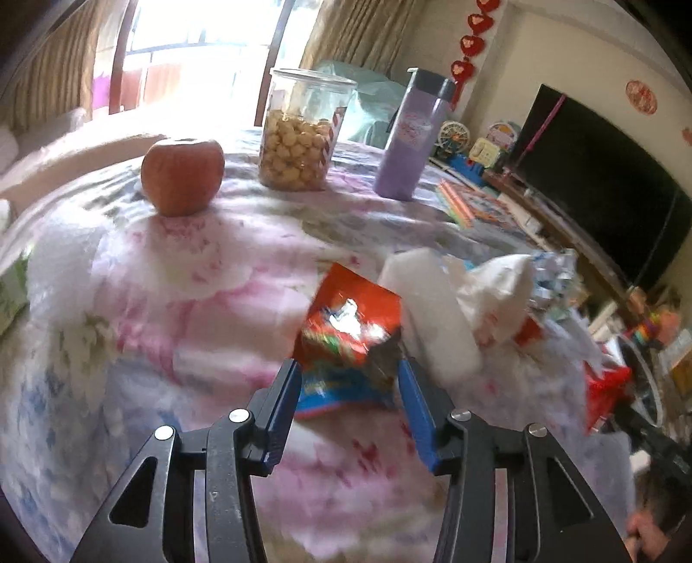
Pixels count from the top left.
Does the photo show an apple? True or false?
true

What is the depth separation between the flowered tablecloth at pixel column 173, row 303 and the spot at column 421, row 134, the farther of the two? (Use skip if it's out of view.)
roughly 10.6 cm

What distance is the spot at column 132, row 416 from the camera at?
roughly 9.2 cm

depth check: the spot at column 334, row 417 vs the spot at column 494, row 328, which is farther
the spot at column 494, row 328

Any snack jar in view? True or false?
true

